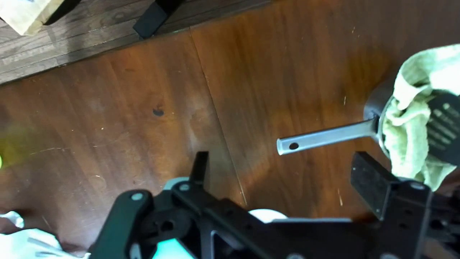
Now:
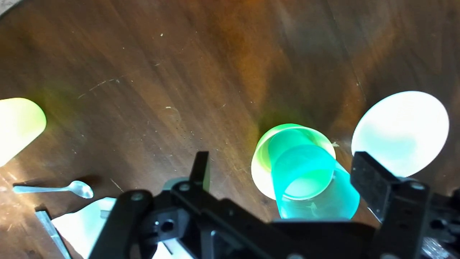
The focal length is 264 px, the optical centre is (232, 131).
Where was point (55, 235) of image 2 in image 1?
out of view
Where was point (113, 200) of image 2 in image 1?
[41, 232]
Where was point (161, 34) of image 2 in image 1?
[102, 128]
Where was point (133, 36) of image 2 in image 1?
[81, 124]
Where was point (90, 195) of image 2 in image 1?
[21, 225]
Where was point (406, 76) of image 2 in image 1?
[277, 195]
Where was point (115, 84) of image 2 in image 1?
[60, 152]
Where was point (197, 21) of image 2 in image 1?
[130, 126]
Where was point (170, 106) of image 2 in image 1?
[99, 175]
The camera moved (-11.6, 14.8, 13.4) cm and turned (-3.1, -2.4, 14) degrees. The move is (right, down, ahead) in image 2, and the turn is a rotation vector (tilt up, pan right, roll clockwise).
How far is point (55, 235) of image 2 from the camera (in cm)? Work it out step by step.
In image 1: out of view, so can't triangulate
Depth ≈ 45.2 cm
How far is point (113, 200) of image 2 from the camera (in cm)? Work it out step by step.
In image 1: (41, 232)
Lens distortion: small
With the camera's turn undone = (41, 232) rotated by (3.1, 2.4, -14) degrees = (88, 253)
Shift in y = 253 - 200 = 53 px
Pixels from centre = 253 - 131 = 122 px
Depth = (focal length * move down - pixels from centre * move ahead) / shift = (264 * 14.8 - 122 * 13.4) / 53 = (3907.2 - 1634.8) / 53 = 2272.4 / 53 = 42.9 cm
